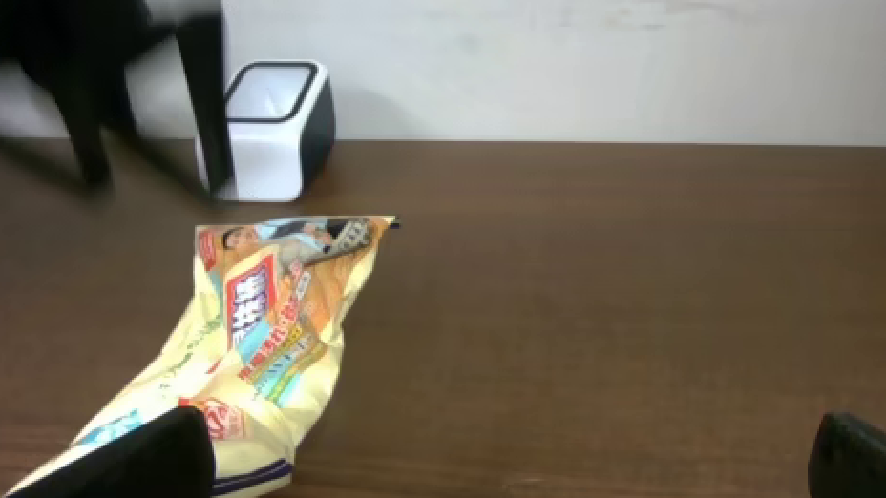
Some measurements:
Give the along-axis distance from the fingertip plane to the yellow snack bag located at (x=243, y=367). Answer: ~17.6 cm
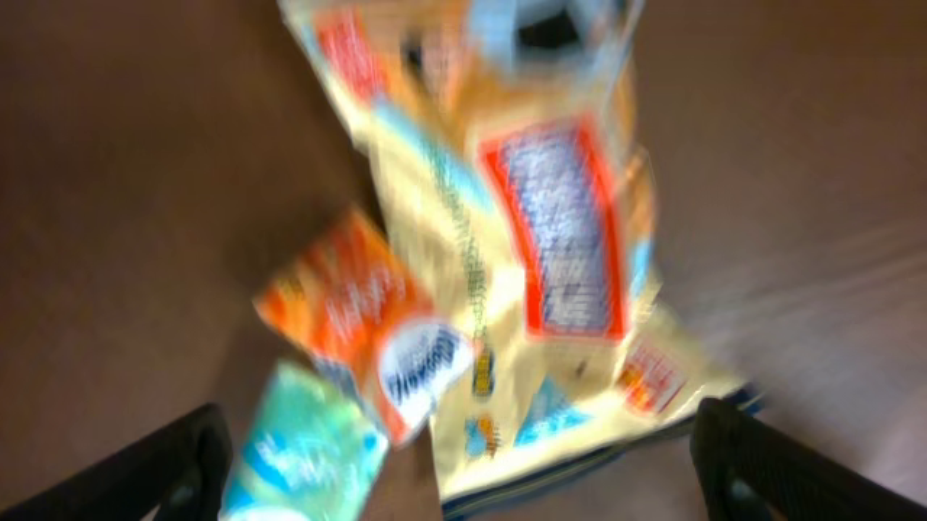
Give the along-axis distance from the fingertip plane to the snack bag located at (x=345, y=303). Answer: ~7.4 cm
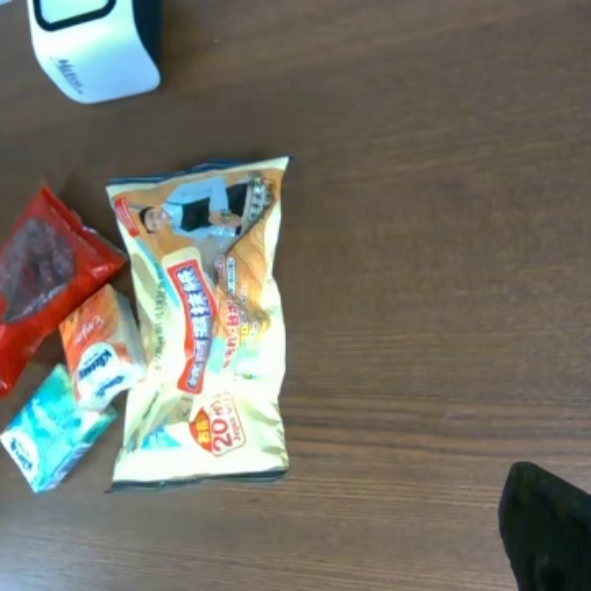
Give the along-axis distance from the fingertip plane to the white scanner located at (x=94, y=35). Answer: ~35.8 cm
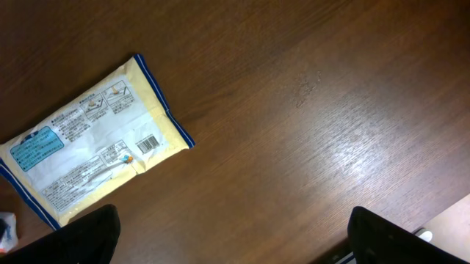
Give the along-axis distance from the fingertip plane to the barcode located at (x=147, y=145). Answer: ~20.2 cm
